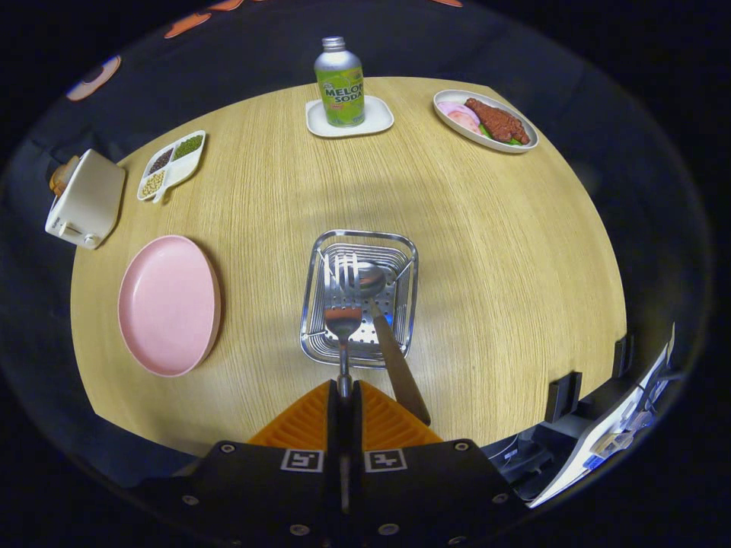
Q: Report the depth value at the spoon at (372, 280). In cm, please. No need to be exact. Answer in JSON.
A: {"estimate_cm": 26}
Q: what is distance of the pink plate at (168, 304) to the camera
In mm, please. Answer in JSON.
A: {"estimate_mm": 260}
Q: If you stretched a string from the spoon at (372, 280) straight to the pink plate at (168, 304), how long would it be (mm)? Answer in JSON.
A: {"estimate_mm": 277}
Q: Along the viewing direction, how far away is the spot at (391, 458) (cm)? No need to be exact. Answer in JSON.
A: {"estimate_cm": 6}
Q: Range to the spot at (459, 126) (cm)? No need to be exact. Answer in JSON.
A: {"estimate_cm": 29}
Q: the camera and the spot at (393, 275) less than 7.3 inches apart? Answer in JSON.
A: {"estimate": false}
